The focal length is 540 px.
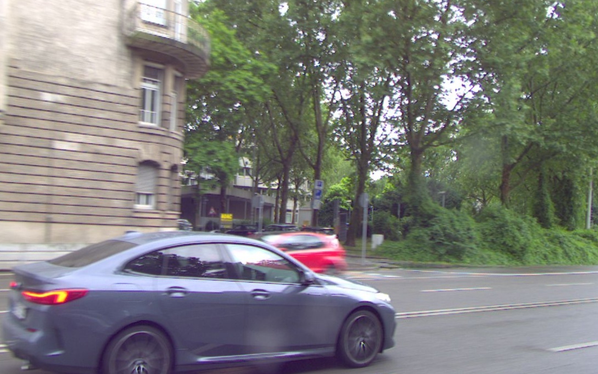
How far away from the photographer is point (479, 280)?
17298 millimetres

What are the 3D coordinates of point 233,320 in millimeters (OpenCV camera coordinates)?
(-638, 1234, 5092)

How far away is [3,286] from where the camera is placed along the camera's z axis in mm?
3876

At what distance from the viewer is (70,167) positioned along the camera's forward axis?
1786cm

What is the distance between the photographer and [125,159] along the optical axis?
62.6 ft

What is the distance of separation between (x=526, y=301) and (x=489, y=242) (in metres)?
22.4

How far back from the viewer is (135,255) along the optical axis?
4.79m

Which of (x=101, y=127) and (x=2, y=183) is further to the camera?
(x=101, y=127)

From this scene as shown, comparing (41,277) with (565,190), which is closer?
(41,277)

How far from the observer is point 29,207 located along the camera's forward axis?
17.0 m

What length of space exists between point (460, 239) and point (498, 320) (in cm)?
2225

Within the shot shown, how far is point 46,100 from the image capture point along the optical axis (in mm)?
17461

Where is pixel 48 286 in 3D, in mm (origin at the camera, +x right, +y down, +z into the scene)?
(-1998, 755, 4024)

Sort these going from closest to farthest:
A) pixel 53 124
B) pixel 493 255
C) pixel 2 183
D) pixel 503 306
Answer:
pixel 503 306 → pixel 2 183 → pixel 53 124 → pixel 493 255

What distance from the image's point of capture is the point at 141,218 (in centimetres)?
1947

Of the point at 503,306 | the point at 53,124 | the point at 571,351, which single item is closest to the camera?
the point at 571,351

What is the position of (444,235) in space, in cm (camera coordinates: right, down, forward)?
(800, 265, 3160)

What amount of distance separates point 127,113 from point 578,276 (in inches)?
675

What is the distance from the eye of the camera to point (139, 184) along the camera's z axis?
19756 mm

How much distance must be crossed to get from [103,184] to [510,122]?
2404cm

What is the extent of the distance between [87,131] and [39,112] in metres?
1.69

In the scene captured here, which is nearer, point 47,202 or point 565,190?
point 47,202

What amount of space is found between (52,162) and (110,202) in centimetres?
239
